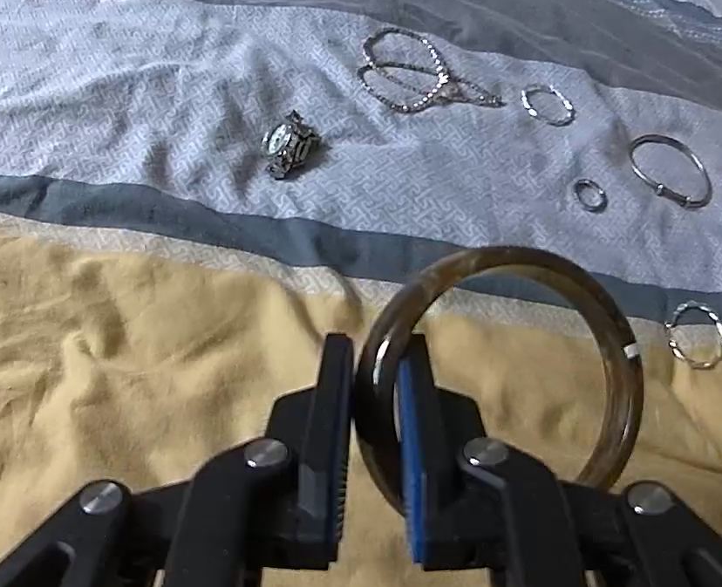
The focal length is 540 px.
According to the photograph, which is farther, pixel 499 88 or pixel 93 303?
pixel 499 88

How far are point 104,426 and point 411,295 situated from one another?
0.455ft

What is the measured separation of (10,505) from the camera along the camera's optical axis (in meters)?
0.164

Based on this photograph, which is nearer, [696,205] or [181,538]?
[181,538]

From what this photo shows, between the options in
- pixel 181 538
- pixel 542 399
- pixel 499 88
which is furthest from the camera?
pixel 499 88

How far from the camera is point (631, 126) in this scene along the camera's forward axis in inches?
13.42

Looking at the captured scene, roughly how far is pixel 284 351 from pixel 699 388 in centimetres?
21.2

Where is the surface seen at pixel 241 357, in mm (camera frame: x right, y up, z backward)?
(-48, -27, -214)

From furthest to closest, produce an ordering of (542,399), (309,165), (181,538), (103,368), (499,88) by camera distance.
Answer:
(499,88) → (309,165) → (542,399) → (103,368) → (181,538)

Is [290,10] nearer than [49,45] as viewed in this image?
No

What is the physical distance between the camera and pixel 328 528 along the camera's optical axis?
71mm

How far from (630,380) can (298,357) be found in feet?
0.427

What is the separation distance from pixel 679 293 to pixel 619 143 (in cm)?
11.9

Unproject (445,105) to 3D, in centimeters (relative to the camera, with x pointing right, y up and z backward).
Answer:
(5.2, 11.6, -31.6)

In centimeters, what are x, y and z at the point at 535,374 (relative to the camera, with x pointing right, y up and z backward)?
(7.7, -3.8, -23.0)

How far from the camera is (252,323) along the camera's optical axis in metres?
0.222

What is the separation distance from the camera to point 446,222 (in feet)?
0.866

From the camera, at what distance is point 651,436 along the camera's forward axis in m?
0.223

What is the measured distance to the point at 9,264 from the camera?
21.1cm

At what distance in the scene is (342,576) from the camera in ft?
0.578

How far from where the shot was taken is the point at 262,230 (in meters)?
0.246

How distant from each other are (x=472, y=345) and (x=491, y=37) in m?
0.254

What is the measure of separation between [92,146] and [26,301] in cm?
9.5
